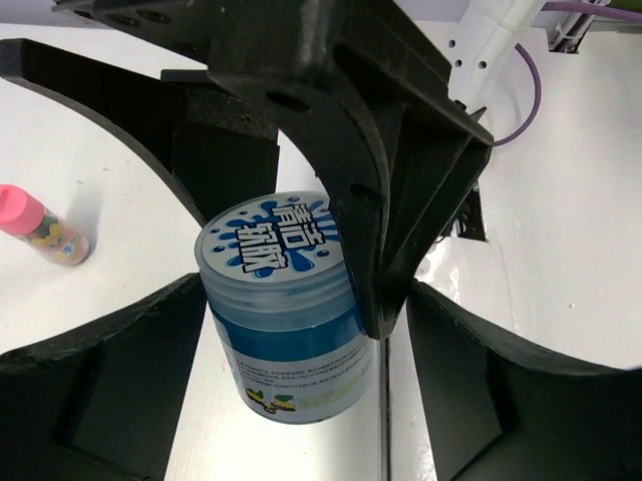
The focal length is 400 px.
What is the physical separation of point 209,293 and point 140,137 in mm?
55

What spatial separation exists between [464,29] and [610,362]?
40.1cm

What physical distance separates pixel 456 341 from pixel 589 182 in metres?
0.58

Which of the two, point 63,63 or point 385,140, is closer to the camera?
point 385,140

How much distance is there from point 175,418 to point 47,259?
1.401ft

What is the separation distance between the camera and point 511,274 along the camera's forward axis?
0.49m

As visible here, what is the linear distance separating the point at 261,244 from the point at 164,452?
2.67 inches

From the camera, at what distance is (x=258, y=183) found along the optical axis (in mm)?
172

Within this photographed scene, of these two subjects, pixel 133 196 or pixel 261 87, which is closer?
pixel 261 87

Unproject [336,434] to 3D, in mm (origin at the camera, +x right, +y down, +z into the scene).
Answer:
(16, 199, 409)

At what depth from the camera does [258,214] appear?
150 mm

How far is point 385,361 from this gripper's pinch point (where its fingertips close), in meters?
0.32

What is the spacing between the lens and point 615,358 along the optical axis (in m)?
0.45

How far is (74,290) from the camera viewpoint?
46.1cm

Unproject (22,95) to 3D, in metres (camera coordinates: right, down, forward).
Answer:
(-0.441, -0.219, 0.575)

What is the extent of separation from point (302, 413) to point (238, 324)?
0.152ft

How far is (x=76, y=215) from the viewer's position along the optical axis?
0.50 m

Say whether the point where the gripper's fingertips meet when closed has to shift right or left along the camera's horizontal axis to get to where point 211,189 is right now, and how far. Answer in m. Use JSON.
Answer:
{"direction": "left", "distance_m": 0.037}

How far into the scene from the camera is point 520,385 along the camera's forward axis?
6.3 centimetres

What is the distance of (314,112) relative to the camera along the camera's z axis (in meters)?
0.07

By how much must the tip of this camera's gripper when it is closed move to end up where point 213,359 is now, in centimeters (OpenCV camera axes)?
(-11.3, 11.1, 28.6)

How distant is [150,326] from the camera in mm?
102

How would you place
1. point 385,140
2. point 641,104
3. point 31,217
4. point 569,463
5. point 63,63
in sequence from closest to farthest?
1. point 569,463
2. point 385,140
3. point 63,63
4. point 31,217
5. point 641,104

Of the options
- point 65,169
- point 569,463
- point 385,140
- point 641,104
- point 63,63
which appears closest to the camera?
point 569,463

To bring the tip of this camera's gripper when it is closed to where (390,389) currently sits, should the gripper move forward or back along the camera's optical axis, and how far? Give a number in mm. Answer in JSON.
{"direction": "forward", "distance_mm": 275}

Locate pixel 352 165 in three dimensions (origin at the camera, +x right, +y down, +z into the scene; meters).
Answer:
(0.007, -0.016, 0.081)

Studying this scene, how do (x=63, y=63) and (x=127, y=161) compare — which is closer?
(x=63, y=63)
